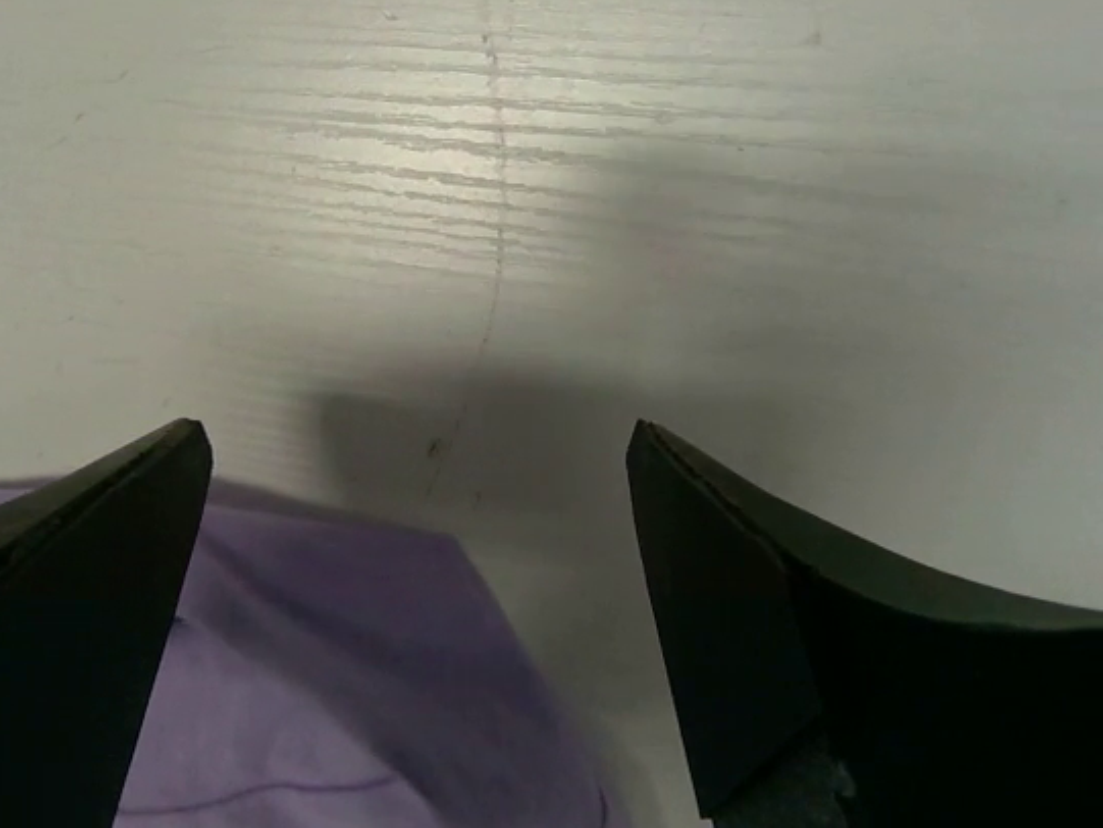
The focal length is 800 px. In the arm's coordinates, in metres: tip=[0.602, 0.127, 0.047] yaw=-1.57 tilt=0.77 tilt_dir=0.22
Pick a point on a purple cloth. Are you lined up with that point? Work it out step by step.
Purple cloth: pixel (349, 684)
Spot straight below the gripper: (449, 407)
Gap right in the image ≈ -0.024 m
Gap up in the image ≈ -0.069 m
Image right, in the arm's axes = (cos(yaw), sin(yaw)) = (cos(-1.57), sin(-1.57)) = (0.001, -1.000)
Image up, in the arm's axes = (-sin(yaw), cos(yaw)) = (1.000, 0.001)
Move = gap right × image right + gap up × image up = -0.024 × (0.001, -1.000) + (-0.069) × (1.000, 0.001) = (-0.069, 0.024) m
New position = tip + move = (0.602, 0.127) + (-0.069, 0.024) = (0.533, 0.151) m
Length of the move = √((-0.069)² + 0.024²) = 0.073 m
Lined up (within 0.02 m)? 0.073 ≥ 0.02, so no
